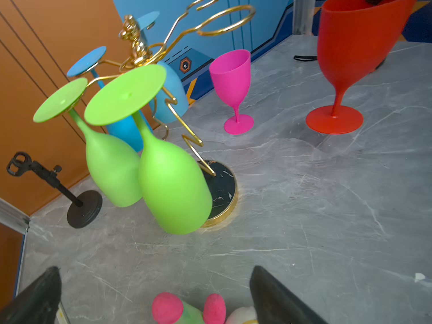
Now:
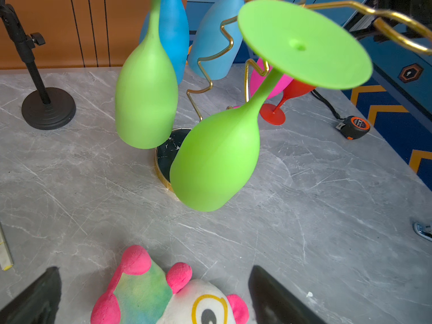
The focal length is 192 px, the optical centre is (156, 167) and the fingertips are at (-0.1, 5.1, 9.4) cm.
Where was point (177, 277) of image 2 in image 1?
[209, 312]
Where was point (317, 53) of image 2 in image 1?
[138, 90]
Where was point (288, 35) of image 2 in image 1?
[120, 95]
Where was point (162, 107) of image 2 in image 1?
[122, 168]
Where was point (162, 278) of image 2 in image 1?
[198, 319]
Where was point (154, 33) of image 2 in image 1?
[86, 131]
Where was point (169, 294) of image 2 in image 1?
out of view
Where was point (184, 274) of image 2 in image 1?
[215, 306]
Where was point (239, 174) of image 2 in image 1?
[180, 187]
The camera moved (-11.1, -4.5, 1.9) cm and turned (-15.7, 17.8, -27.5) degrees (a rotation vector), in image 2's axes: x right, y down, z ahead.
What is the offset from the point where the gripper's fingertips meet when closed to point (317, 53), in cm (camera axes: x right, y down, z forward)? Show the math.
Same point in image 1: (138, 90)
Lens distortion: small
Without the rotation = (138, 90) rotated by (15.7, -17.8, 27.5) degrees = (130, -1)
Disparity in x = 130 - 317 = -187 px
Pixels from centre = 130 - 156 = -26 px
Depth = (focal length × move right - pixels from centre × move ahead) / disparity = (192 × (-11.1) - (-26) × 1.9) / (-187) = (-2131.2 - (-49.4)) / (-187) = -2081.8 / (-187) = 11.1 cm
Right of the camera ≈ 9.3 cm
Down from the camera ≈ -6.2 cm
Offset = (right, down, depth) - fingertips = (9.3, -6.2, 11.1) - (-0.1, 5.1, 9.4) = (9.4, -11.3, 1.7) cm
Between the fingers? no
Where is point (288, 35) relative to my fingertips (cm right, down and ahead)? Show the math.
Same point in image 1: (120, 95)
Lens distortion: small
Without the rotation = (120, 95) rotated by (15.7, -17.8, 27.5) degrees = (107, -11)
Disparity in x = 107 - 288 = -181 px
Pixels from centre = 107 - 156 = -49 px
Depth = (focal length × move right - pixels from centre × move ahead) / disparity = (192 × (-11.1) - (-49) × 1.9) / (-181) = (-2131.2 - (-93.1)) / (-181) = -2038.1 / (-181) = 11.3 cm
Right of the camera ≈ 7.8 cm
Down from the camera ≈ -7.3 cm
Offset = (right, down, depth) - fingertips = (7.8, -7.3, 11.3) - (-0.1, 5.1, 9.4) = (7.9, -12.4, 1.9) cm
Between the fingers? no
